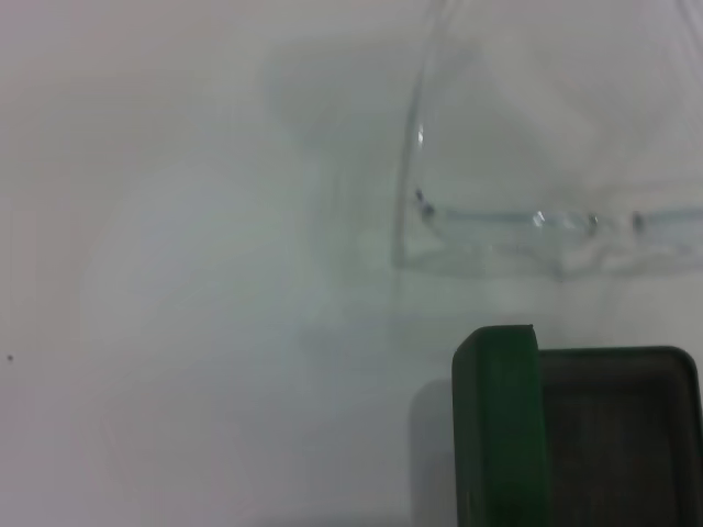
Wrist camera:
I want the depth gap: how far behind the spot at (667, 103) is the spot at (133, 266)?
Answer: Roughly 4.9 cm.
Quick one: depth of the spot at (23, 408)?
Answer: Roughly 32.9 cm.
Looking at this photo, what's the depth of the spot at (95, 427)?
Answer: Roughly 31.8 cm.
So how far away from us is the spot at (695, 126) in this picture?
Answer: Roughly 28.0 cm.
